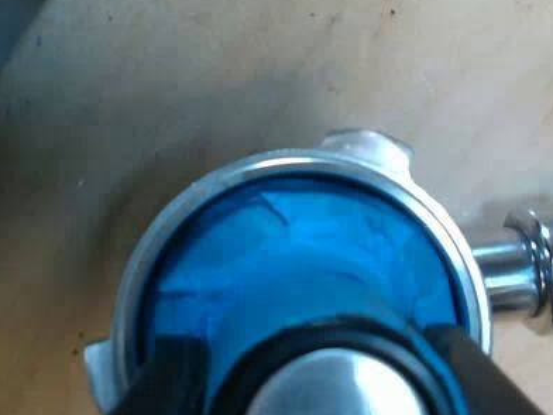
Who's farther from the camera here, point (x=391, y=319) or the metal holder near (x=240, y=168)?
It's the metal holder near (x=240, y=168).
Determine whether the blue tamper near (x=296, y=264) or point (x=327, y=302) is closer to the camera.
Point (x=327, y=302), by the look of it.
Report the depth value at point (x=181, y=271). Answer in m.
It's 0.120 metres away.
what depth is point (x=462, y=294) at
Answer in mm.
127 millimetres.
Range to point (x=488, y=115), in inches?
Estimated at 6.9 inches.
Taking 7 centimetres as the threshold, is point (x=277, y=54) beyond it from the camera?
Yes
